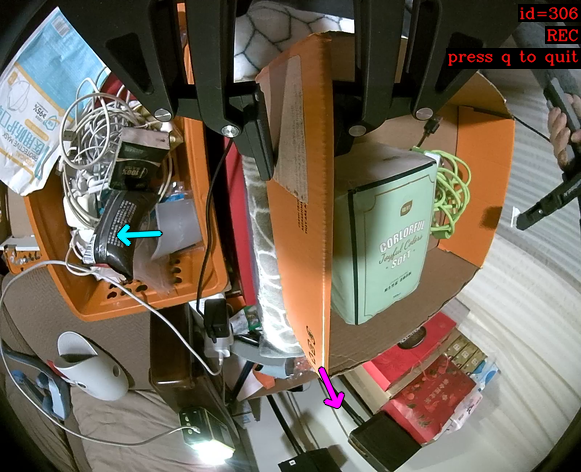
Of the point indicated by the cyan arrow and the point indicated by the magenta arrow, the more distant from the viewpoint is the point indicated by the magenta arrow.
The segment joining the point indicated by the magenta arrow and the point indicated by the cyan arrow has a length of 100.4 cm.
